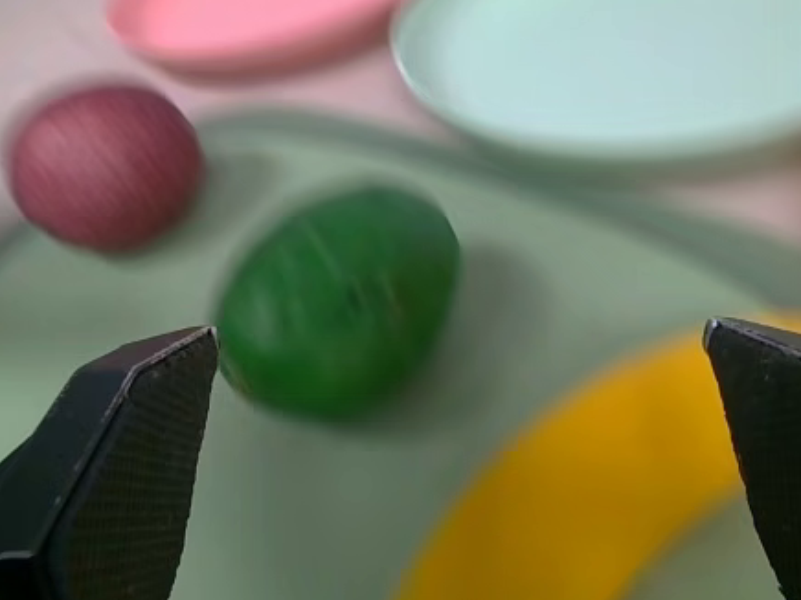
> Give your best guess for how wide the red ball is.
Roughly 6.1 cm.
> I'd like the distance from the camera to the red ball.
Roughly 23.1 cm.
